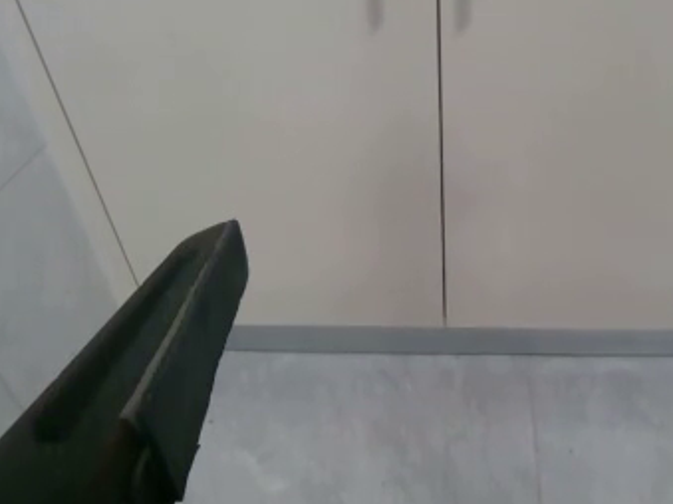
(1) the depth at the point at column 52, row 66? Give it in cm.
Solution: 72.0 cm
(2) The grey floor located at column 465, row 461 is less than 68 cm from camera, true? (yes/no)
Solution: no
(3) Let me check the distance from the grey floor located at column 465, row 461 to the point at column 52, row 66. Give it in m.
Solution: 0.677 m
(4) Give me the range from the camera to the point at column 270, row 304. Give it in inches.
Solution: 36.0 in
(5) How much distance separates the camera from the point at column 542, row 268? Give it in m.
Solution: 0.815 m
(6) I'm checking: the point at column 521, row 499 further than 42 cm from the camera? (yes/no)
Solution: yes
